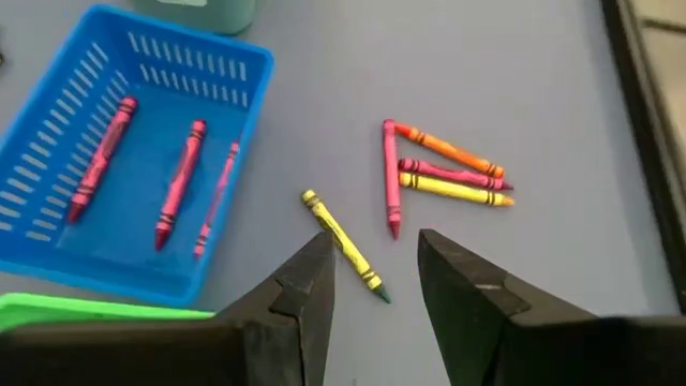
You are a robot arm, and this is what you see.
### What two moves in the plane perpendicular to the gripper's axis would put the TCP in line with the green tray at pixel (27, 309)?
14.6 cm left; 4.4 cm down

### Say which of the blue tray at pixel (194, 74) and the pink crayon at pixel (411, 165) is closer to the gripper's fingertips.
the pink crayon

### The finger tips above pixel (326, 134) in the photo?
no

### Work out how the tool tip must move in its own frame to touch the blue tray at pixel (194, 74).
10.8 cm left; 4.8 cm up; 14.8 cm forward

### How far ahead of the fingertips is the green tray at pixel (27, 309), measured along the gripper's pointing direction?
2.6 cm

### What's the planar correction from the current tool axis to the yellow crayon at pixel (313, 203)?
2.9 cm left; 3.4 cm down

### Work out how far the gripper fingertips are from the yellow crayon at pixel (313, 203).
12.8 cm

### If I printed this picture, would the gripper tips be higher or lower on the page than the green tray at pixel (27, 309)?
higher

